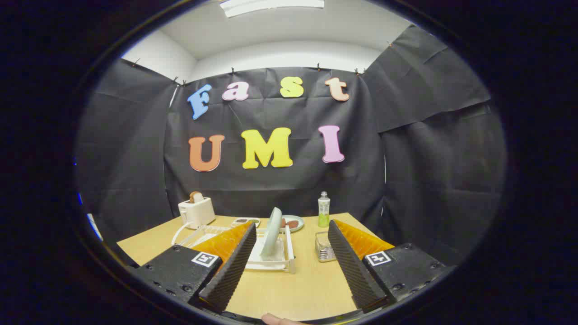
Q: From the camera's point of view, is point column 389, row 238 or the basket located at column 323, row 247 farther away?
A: Point column 389, row 238 lies farther out.
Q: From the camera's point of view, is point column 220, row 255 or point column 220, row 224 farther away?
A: Point column 220, row 224 lies farther out.
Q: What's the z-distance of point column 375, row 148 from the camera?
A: 37.6 inches.
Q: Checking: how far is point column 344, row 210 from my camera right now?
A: I'd say 37.9 inches.
